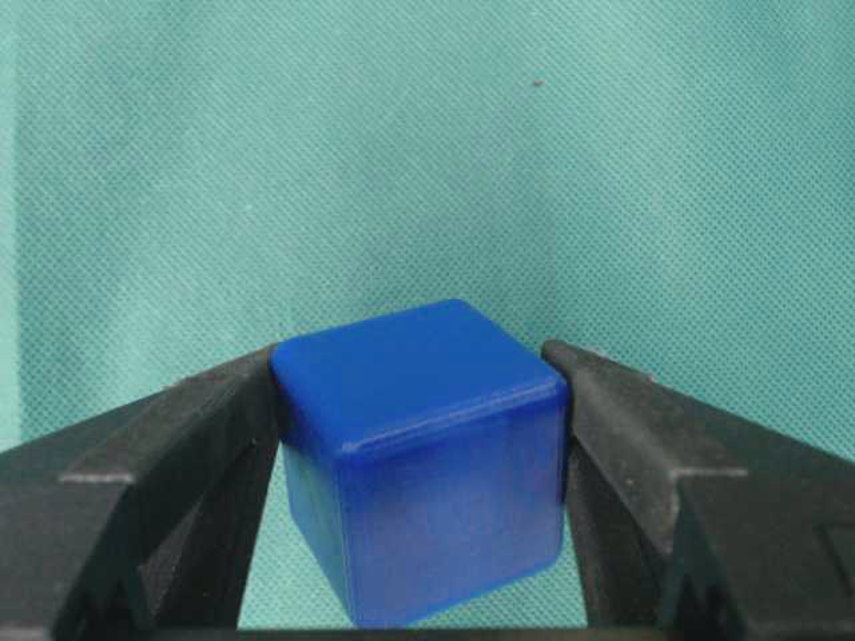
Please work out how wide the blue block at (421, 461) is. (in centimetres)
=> approximately 4.7 cm
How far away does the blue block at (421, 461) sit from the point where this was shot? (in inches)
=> approximately 4.8 in
